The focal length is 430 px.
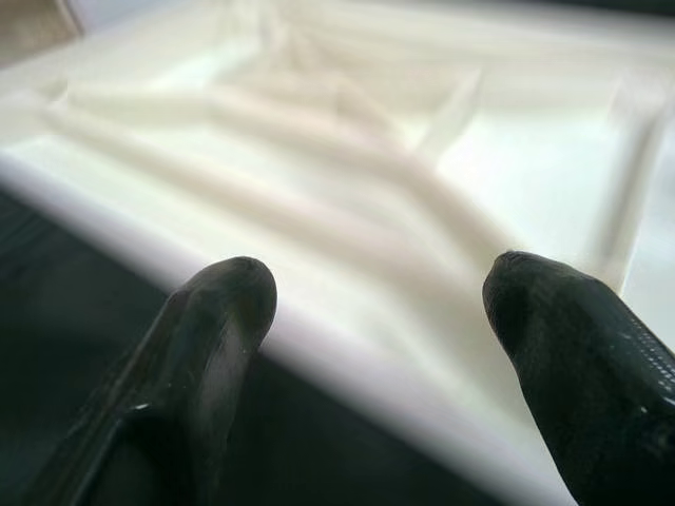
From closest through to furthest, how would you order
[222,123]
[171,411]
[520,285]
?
[171,411]
[520,285]
[222,123]

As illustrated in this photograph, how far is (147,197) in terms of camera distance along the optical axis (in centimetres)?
23.0

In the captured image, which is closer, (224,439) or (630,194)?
(224,439)

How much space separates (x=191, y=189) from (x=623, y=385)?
0.712 feet

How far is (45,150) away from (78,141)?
0.062ft

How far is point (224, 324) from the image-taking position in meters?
0.070

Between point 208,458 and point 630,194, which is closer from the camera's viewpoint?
point 208,458

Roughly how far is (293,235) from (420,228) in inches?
2.24

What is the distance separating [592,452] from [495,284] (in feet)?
0.125

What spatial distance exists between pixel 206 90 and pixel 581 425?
1.019 ft

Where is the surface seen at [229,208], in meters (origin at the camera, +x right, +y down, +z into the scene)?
(-0.055, -0.021, 0.216)

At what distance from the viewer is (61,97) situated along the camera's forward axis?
0.968ft

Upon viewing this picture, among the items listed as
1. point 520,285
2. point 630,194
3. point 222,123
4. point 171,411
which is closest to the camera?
point 171,411

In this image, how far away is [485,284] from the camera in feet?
0.324

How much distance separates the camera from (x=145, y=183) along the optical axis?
0.786 ft

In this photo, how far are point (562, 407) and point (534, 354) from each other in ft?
0.037

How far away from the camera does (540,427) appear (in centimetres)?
7.6

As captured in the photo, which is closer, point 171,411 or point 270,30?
point 171,411

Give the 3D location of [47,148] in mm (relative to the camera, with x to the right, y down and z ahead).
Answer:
(-181, -64, 266)

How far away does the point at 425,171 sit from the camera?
0.731 feet

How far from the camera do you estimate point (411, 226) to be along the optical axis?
0.192 meters

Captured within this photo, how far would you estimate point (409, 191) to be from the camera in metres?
0.211

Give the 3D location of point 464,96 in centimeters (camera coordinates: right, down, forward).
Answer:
(7.9, -9.7, 27.2)
